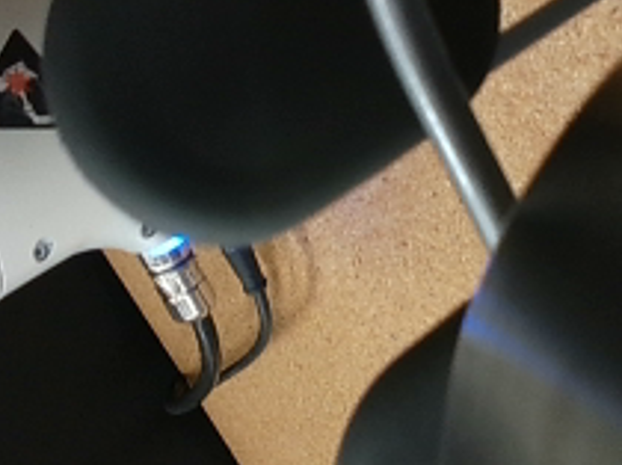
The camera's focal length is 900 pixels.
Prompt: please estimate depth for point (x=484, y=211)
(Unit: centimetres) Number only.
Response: 8.8

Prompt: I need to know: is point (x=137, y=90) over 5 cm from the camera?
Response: Yes.

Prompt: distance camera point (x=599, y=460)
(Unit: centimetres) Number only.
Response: 6.7

